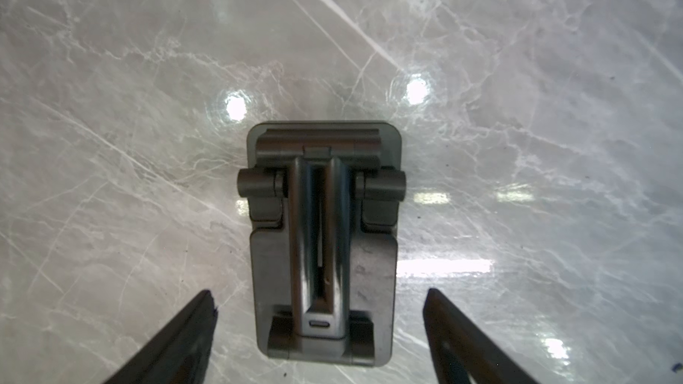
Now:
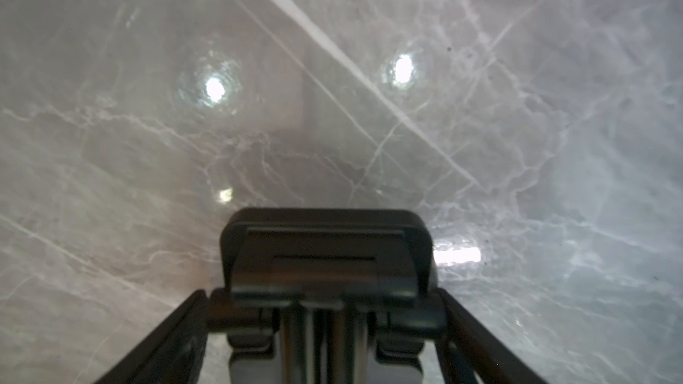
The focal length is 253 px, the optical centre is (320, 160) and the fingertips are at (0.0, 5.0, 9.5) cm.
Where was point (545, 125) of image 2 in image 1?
[482, 50]
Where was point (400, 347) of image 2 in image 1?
[378, 221]
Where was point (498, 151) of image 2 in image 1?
[449, 72]
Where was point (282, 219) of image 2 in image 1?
[291, 123]
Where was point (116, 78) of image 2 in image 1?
[182, 26]
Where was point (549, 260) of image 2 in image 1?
[498, 162]
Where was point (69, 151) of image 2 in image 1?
[145, 80]
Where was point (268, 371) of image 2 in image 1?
[278, 242]
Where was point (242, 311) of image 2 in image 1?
[261, 180]
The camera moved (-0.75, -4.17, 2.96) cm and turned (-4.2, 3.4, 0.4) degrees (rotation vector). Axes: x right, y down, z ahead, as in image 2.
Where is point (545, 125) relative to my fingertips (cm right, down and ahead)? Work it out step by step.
Match in image 1: (482, 50)
Lens distortion: small
Corrected for the turn = (482, 50) rotated by (4.2, -3.4, -0.4) degrees = (466, 31)
Shift in y = 31 - 125 = -94 px
Pixels from centre = 31 - 160 = -129 px
Depth = (focal length · move down - pixels from centre · move ahead) / shift = (253 · (-4.17) - (-129) · 2.96) / (-94) = (-1055.01 - (-381.84)) / (-94) = -673.17 / (-94) = 7.2 cm
Right of the camera = (x - centre x) · depth / focal length = (545 - 320) · 7.2 / 253 = 6.4 cm
Down from the camera = (y - centre y) · depth / focal length = (125 - 160) · 7.2 / 253 = -1.0 cm
From the fingertips = (right, down, depth) - fingertips = (6.4, -1.0, 7.2) - (0.0, 5.0, 9.5) = (6.4, -6.0, -2.3) cm
Between the fingers? no
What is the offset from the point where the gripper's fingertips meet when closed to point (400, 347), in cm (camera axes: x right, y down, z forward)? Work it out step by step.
Match in image 1: (378, 221)
Lens distortion: small
Corrected for the turn = (378, 221) rotated by (4.2, -3.4, -0.4) degrees = (362, 201)
Shift in y = 201 - 347 = -146 px
Pixels from centre = 201 - 160 = 41 px
Depth = (focal length · move down - pixels from centre · move ahead) / shift = (253 · (-4.17) - 41 · 2.96) / (-146) = (-1055.01 - 121.36) / (-146) = -1176.37 / (-146) = 8.1 cm
Right of the camera ≈ 2.6 cm
Down from the camera ≈ 5.6 cm
From the fingertips = (right, down, depth) - fingertips = (2.6, 5.6, 8.1) - (0.0, 5.0, 9.5) = (2.6, 0.6, -1.4) cm
Between the fingers? maybe
